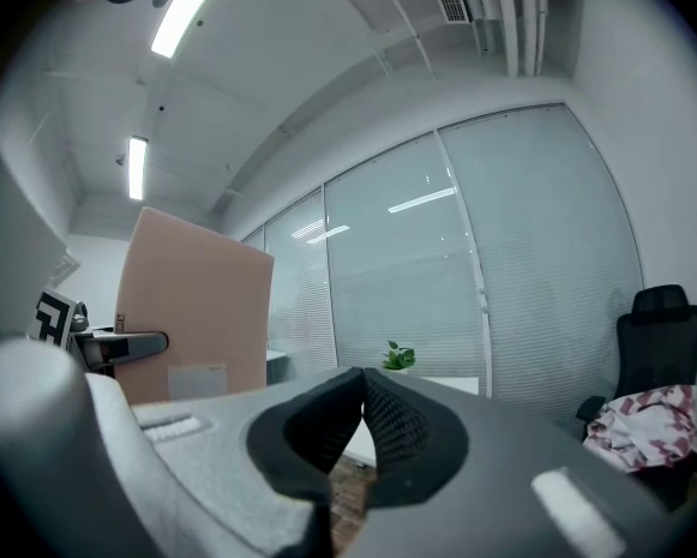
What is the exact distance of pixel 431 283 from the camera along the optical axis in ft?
3.397

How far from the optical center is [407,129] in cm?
119.4

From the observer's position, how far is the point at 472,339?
0.865 m

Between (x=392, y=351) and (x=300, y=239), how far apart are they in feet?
4.596

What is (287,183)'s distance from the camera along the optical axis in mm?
2083

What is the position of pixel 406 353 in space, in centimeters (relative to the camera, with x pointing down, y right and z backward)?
(37.5, 28.4, -84.1)

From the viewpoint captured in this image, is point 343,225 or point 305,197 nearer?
point 343,225

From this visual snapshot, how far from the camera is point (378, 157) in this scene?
133.4 cm

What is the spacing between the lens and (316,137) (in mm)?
1862

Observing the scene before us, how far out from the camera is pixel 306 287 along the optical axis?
169.7cm

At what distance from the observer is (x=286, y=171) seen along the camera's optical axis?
7.013 ft

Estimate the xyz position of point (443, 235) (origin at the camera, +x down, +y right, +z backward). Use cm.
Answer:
(-26.8, 57.9, -101.0)

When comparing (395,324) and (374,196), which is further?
(374,196)

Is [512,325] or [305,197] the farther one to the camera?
[305,197]

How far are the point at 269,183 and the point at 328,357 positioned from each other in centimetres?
244.6

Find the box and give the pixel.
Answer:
(194,321)

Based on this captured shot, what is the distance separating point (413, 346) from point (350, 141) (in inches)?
74.40

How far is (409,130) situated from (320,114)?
1.439m
